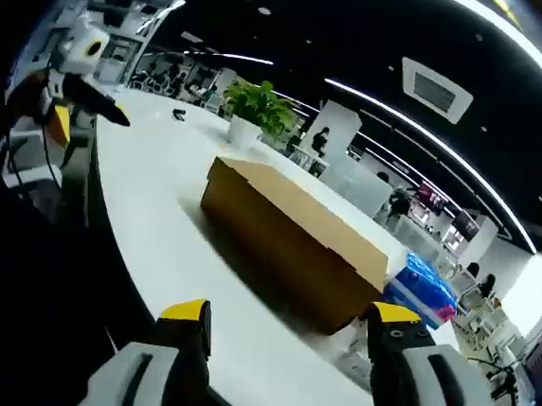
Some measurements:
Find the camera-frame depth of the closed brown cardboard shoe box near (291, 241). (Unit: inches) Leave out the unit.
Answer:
9.2
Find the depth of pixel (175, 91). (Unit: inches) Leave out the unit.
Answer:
178.1
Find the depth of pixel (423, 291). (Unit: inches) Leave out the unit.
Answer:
8.2
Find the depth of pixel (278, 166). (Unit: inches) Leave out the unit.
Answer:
36.9
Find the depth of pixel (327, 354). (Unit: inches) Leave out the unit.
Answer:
7.1
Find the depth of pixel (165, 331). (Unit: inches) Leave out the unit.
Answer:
2.7
